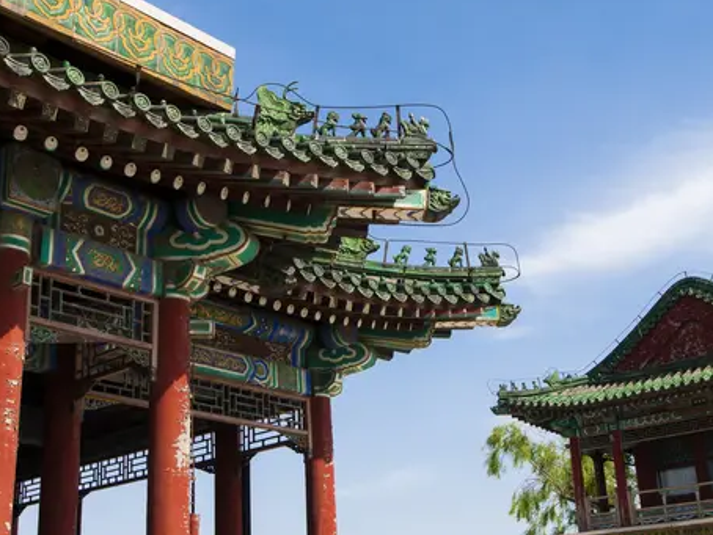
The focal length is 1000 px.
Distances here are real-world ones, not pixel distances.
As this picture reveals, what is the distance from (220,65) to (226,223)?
215 cm

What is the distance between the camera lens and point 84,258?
10.4m

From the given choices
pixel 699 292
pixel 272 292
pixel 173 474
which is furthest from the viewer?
pixel 699 292

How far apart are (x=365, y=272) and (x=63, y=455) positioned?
16.6ft

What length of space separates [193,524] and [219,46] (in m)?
6.78

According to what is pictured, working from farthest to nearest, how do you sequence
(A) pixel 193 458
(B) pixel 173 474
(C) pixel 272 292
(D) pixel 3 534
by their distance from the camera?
(A) pixel 193 458 → (C) pixel 272 292 → (B) pixel 173 474 → (D) pixel 3 534

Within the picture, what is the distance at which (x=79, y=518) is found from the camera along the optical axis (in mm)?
17702

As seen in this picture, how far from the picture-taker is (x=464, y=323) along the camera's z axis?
49.8ft

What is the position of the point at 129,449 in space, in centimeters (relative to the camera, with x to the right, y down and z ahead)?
(-393, 316, 1723)

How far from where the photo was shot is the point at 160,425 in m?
10.5

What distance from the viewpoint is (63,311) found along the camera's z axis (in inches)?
438

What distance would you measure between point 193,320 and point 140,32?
3.52 metres

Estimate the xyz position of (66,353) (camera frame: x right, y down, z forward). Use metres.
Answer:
(-3.90, 1.16, 13.39)

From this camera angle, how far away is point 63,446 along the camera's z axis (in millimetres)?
13010

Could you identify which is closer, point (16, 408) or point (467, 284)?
point (16, 408)

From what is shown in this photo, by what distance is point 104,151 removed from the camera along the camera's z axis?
32.6 feet

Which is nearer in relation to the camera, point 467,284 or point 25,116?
point 25,116

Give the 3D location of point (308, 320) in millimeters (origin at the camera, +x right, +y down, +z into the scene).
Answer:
(-707, 788, 14783)

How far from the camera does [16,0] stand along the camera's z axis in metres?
10.4

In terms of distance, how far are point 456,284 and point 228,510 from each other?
17.3 feet

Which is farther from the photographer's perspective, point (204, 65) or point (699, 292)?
point (699, 292)

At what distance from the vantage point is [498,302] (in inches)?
590

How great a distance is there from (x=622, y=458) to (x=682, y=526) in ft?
9.07
